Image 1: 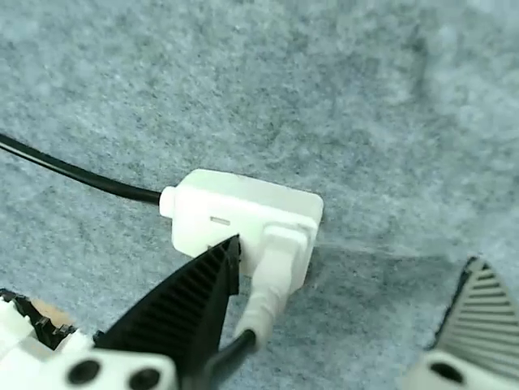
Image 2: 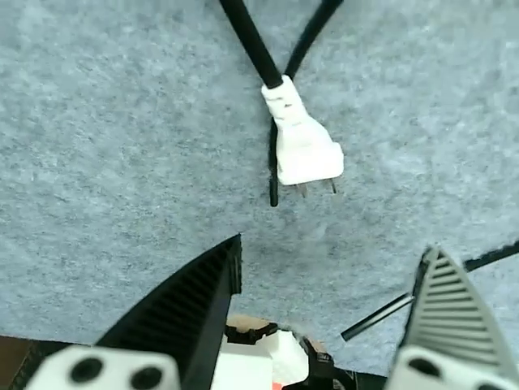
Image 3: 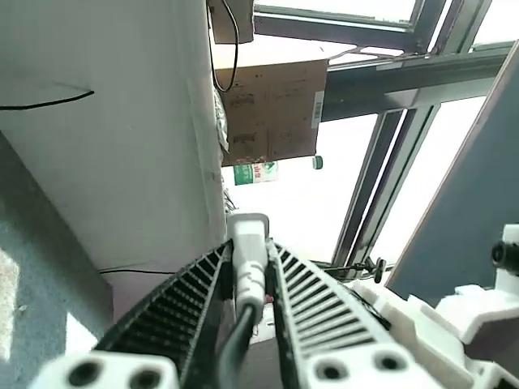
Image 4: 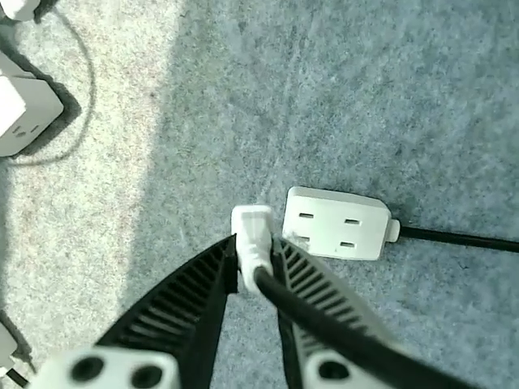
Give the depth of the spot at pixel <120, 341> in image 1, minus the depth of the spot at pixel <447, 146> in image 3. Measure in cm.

-144.7 cm.

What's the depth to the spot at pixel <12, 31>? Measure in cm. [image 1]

10.6 cm.

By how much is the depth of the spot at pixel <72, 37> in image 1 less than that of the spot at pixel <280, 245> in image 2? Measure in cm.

8.5 cm.

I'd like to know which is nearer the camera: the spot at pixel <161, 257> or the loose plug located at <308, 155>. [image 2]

The loose plug located at <308, 155>.

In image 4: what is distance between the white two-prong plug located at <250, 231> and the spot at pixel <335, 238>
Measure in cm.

6.2 cm.

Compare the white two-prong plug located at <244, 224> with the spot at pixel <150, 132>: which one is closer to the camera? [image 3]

The white two-prong plug located at <244, 224>.

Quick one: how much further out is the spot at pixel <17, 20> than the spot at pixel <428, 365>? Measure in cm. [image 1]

2.9 cm.

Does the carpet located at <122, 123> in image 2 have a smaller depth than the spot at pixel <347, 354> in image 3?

Nope.

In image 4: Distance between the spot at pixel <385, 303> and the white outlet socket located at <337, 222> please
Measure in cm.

6.5 cm.

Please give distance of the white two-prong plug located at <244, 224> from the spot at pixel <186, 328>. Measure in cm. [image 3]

4.7 cm.

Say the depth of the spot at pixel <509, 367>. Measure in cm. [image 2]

7.2 cm.

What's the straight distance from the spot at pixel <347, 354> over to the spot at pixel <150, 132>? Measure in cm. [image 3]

50.2 cm.

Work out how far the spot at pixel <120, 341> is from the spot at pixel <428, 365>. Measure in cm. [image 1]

6.6 cm.

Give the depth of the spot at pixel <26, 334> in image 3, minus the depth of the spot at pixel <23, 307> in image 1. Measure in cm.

21.9 cm.

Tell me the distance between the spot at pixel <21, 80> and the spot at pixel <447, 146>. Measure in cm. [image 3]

153.5 cm.

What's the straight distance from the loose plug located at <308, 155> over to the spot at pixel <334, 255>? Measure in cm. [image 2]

8.2 cm.

